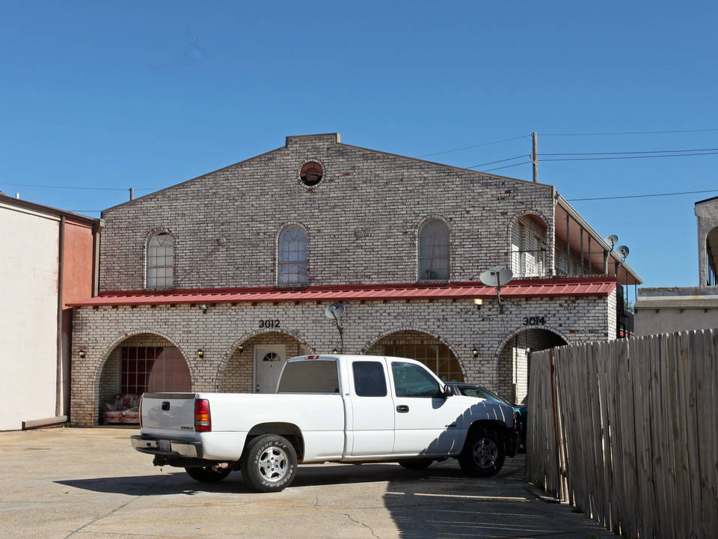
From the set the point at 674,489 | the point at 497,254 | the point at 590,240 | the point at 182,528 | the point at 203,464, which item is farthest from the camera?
the point at 590,240

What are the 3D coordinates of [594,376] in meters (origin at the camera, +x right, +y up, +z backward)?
(2.46, -1.11, -9.22)

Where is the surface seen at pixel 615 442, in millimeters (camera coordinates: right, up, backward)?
(2454, -1648, -8468)

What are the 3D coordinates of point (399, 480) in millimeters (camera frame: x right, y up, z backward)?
(593, -3126, -13055)

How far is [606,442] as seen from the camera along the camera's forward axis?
346 inches

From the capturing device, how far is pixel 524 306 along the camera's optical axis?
21.5 metres

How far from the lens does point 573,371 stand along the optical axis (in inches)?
400

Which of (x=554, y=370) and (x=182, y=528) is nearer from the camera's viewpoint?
(x=182, y=528)

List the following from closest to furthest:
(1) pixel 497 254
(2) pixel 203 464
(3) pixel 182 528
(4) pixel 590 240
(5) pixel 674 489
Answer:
(5) pixel 674 489 → (3) pixel 182 528 → (2) pixel 203 464 → (1) pixel 497 254 → (4) pixel 590 240

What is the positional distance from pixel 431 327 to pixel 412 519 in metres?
13.0

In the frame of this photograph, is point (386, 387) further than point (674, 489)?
Yes

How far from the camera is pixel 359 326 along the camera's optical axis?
22.8 meters

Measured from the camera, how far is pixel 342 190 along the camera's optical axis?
24.5 metres

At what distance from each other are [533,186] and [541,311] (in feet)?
11.3

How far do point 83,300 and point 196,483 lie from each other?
14.4 m

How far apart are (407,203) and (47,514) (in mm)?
15896

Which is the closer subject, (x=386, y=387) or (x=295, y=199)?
(x=386, y=387)

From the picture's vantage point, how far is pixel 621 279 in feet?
122

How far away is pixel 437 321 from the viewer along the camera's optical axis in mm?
22178

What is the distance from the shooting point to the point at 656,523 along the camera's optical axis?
24.3 ft

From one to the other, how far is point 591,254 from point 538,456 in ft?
70.8

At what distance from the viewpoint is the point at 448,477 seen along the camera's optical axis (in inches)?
526

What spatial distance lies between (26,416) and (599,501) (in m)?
18.3
